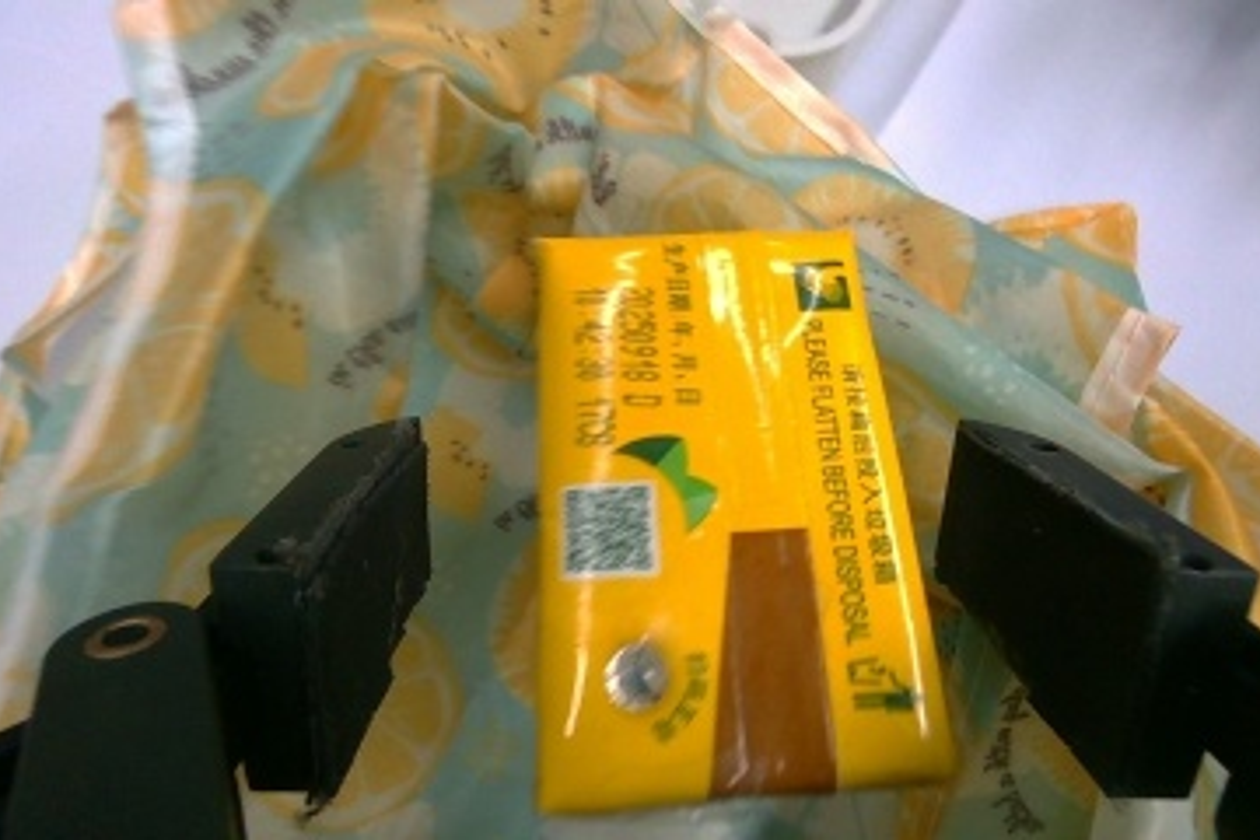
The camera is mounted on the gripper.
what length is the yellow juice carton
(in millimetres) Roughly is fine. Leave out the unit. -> 61
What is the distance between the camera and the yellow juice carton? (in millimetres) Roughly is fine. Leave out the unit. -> 74
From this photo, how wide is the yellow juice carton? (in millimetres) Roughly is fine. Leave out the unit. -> 38
